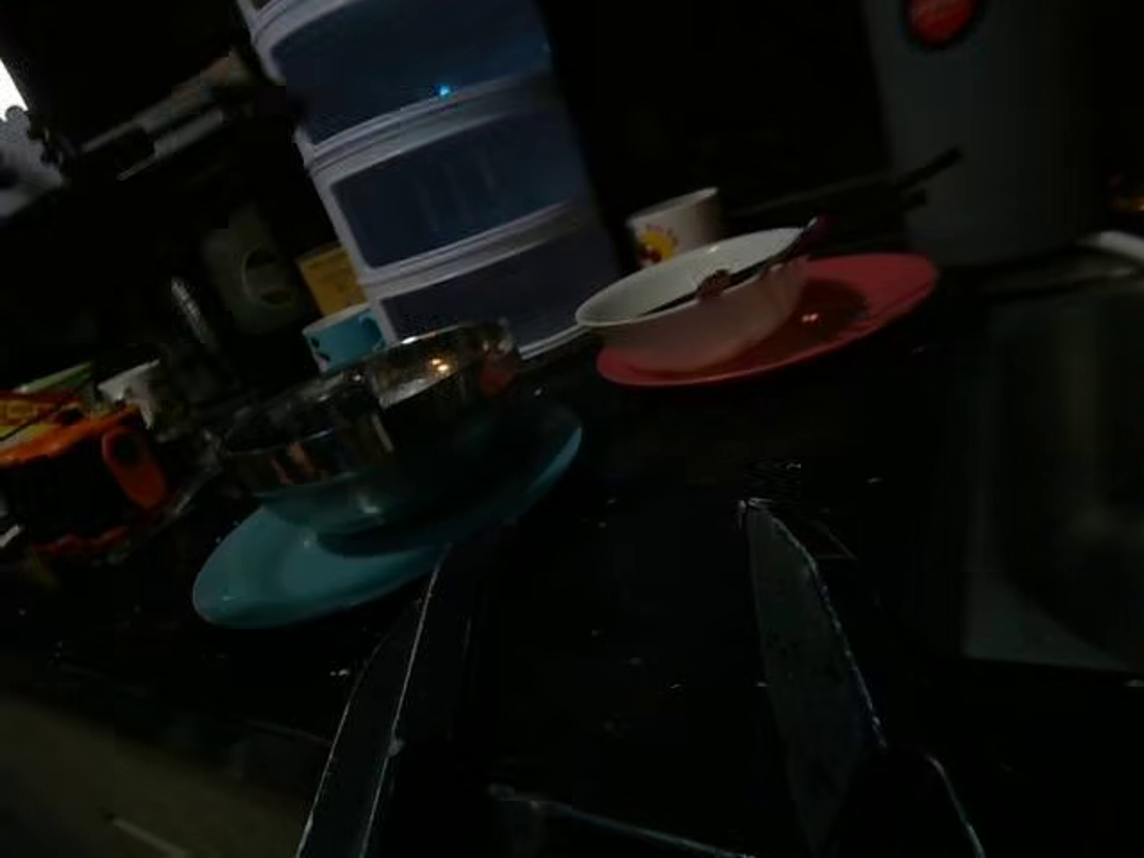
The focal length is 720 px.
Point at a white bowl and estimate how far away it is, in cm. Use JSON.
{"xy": [698, 335], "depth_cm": 40.9}
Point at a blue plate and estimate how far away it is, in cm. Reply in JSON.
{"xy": [272, 576], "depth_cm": 36.3}
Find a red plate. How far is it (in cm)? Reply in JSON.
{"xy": [855, 294], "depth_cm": 44.7}
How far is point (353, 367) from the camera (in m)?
0.446
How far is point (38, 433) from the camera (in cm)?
59.8
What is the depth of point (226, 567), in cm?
37.5
